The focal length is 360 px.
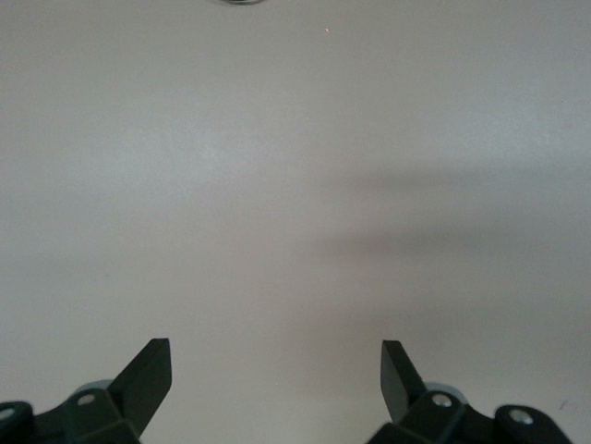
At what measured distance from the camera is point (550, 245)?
53.3cm

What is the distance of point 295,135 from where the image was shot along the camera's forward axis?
52.1cm

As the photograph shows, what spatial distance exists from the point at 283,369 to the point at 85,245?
37.4cm

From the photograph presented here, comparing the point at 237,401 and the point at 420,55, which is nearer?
the point at 420,55

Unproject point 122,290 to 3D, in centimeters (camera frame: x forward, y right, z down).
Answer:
(57.4, -28.3, 10.3)

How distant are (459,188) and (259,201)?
295 mm

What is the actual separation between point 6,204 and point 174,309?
29.0 centimetres

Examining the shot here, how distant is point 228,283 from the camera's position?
1.855 ft

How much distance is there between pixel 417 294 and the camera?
555mm

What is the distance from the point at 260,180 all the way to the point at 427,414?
1.536 feet

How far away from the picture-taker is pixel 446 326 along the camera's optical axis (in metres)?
0.56

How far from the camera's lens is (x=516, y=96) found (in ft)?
1.64

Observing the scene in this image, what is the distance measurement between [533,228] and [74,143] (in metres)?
0.70

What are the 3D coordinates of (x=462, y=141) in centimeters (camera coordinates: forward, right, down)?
(51.2, 23.6, -12.3)

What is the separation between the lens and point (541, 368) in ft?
1.85

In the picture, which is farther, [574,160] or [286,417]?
[286,417]

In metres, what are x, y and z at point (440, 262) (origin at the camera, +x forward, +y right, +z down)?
(0.544, 0.216, 0.054)

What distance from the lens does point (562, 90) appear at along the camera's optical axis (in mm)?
495

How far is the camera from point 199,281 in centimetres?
56.7

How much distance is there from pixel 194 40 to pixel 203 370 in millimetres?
509

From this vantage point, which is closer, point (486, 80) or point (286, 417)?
point (486, 80)
